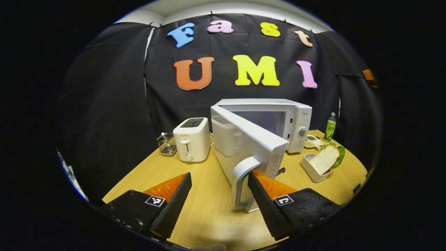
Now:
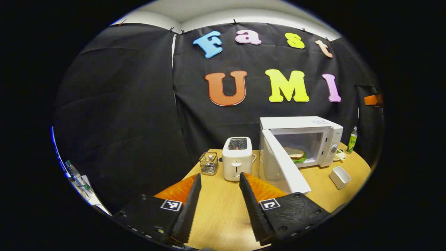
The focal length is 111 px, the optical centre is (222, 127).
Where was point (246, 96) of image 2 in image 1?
[212, 80]
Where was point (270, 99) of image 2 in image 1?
[236, 82]
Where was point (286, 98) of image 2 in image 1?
[253, 81]
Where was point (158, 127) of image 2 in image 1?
[129, 113]
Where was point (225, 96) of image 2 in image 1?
[191, 80]
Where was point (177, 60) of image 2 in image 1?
[150, 51]
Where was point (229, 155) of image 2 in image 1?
[178, 132]
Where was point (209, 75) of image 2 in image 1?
[178, 62]
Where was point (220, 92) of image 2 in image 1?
[186, 77]
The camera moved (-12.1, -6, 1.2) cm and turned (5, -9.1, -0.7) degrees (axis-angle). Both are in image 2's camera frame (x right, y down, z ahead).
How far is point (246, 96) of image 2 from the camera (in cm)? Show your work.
Same point in image 1: (212, 80)
Lens distortion: too large to triangulate
Depth ≈ 72.1 cm
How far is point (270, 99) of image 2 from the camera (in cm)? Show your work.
Same point in image 1: (236, 82)
Lens distortion: too large to triangulate
Depth ≈ 70.0 cm
